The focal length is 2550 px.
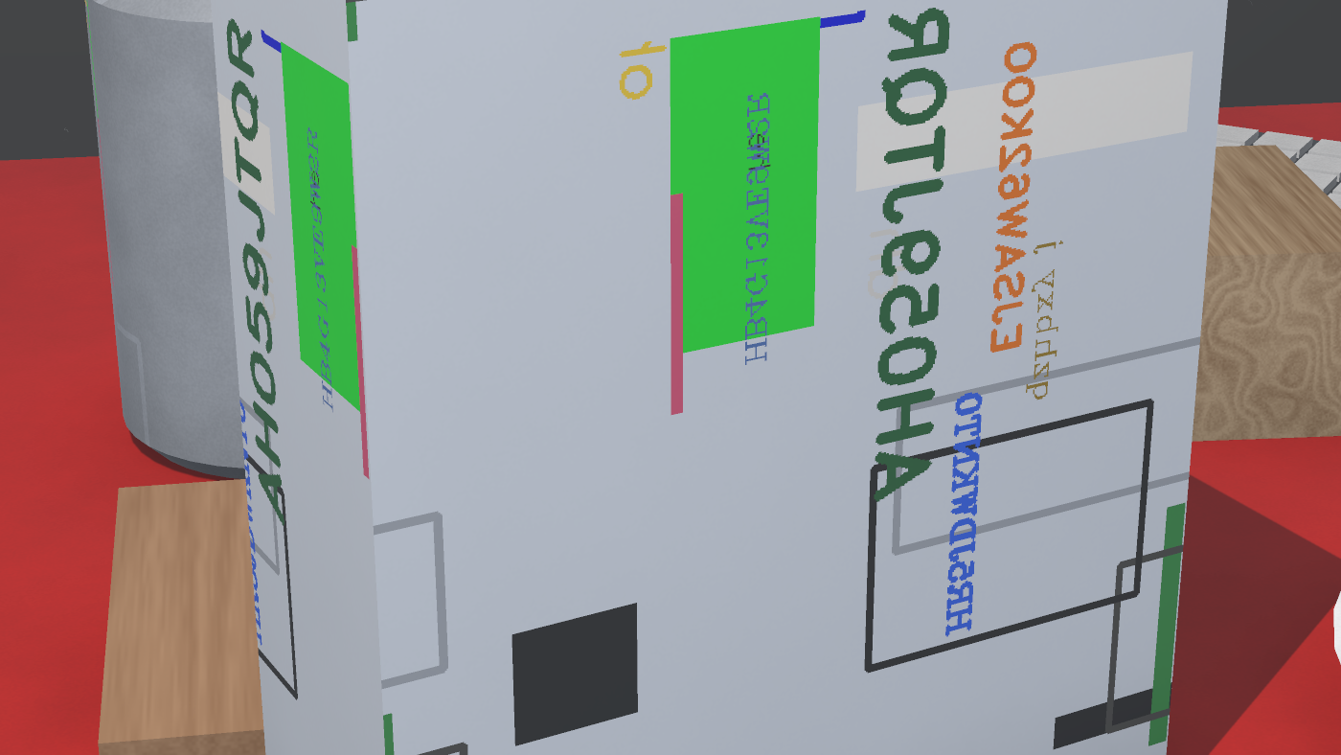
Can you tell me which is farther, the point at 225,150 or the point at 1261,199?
the point at 1261,199

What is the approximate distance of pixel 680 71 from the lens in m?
0.396

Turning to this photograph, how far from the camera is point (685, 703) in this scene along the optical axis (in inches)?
17.29

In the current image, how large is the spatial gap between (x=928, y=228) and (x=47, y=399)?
0.352 metres

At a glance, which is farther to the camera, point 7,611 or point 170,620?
point 7,611

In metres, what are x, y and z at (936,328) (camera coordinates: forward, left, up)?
(0.439, -0.046, 0.008)

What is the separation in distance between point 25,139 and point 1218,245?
0.671 metres

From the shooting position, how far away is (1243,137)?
874 millimetres

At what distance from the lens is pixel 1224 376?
0.671 m

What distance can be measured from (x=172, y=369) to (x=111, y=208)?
0.143ft

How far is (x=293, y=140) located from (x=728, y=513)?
0.318 ft

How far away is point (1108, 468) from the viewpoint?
470 mm

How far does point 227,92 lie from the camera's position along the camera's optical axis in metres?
0.420

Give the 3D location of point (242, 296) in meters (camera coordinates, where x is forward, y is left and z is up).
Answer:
(0.433, 0.073, 0.014)

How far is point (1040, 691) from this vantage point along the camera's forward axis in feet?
1.577

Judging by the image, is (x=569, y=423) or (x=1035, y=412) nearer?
(x=569, y=423)

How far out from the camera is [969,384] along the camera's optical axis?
44.7 centimetres
